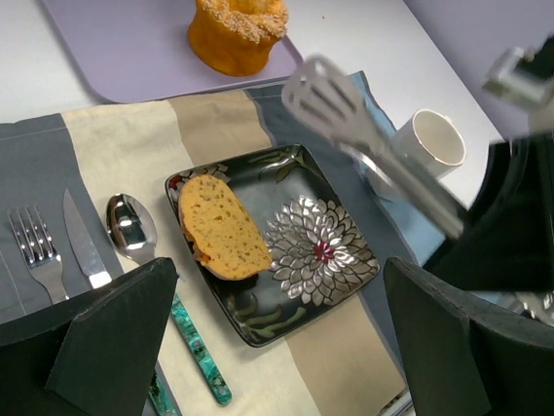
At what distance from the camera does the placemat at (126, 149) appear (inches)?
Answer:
The camera is 15.8 in from the placemat at (126, 149).
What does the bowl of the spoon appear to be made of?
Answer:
Shiny metal
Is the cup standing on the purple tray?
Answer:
No, the cup is not on the purple tray.
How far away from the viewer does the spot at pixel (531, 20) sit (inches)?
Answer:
Approximately 26.4 in.
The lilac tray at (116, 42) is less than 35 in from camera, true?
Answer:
Yes
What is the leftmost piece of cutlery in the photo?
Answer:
A fork
